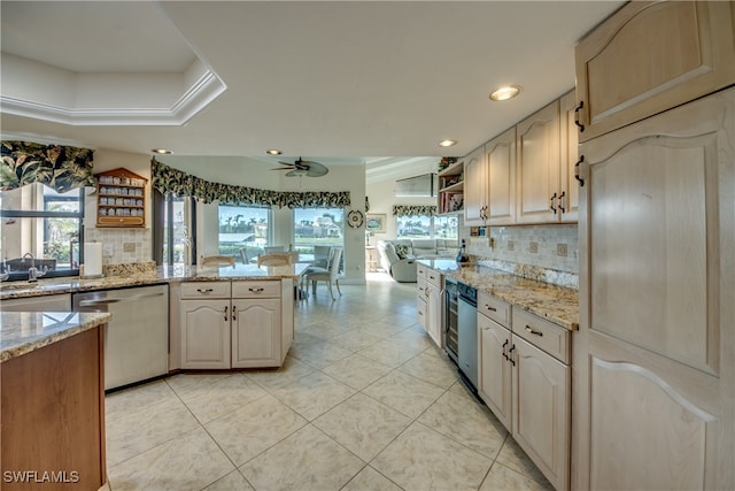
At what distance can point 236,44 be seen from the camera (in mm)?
1192

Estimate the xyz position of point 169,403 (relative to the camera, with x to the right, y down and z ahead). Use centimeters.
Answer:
(-150, 119, 202)

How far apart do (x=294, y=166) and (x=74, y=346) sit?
11.4 ft

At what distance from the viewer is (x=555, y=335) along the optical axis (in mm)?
1227

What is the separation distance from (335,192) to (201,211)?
293cm

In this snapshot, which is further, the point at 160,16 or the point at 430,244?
the point at 430,244

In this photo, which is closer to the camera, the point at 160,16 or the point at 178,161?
the point at 160,16

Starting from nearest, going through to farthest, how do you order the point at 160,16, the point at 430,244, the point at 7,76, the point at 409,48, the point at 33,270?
the point at 409,48
the point at 160,16
the point at 7,76
the point at 33,270
the point at 430,244

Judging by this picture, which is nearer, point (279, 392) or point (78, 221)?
point (279, 392)

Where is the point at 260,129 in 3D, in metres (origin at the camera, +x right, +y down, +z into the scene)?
(-0.88, -0.95, 2.17)

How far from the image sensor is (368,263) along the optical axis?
363 inches

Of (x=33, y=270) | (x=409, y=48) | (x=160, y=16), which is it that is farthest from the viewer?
(x=33, y=270)

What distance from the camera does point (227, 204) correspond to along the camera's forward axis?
5207mm

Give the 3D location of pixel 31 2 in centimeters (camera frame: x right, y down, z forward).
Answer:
(-173, -125, 137)

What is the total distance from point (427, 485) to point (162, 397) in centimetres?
206

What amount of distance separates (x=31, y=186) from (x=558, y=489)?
4.27 meters

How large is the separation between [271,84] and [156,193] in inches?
108

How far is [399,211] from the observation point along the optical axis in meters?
8.86

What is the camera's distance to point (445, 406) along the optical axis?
1.97 meters

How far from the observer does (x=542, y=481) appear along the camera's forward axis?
1.37 meters

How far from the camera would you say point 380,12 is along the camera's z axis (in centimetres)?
101

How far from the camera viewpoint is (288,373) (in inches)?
96.3

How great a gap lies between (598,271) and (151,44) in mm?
2713
